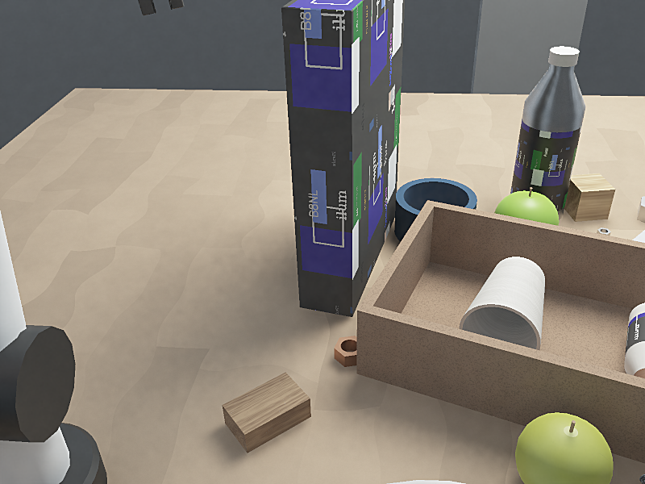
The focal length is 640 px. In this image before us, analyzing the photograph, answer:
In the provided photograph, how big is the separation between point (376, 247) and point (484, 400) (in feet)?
0.771

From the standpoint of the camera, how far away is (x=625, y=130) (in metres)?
1.000

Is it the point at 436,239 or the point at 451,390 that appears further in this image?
the point at 436,239

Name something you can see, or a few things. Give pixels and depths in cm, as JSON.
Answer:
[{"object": "cup", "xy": [512, 294], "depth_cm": 55.7}, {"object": "box", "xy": [342, 140], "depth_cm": 54.0}, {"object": "block", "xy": [266, 411], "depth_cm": 51.7}]

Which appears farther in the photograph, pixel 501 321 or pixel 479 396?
pixel 501 321

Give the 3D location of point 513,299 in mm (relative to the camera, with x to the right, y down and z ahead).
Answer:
(165, 50, 550)

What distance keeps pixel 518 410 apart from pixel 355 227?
0.700 feet

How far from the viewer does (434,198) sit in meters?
0.791

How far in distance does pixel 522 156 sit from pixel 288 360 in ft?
1.235

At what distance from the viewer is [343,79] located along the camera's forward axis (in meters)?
0.509

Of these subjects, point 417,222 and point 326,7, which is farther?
point 417,222

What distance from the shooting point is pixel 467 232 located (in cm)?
67.6

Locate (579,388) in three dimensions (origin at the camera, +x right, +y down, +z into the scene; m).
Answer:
(0.194, 0.111, 0.482)

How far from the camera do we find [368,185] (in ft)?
2.053

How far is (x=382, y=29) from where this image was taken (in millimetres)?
583

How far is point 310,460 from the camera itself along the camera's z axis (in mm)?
503

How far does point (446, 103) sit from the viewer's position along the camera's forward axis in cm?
111.2

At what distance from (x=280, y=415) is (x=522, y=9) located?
70.03 inches
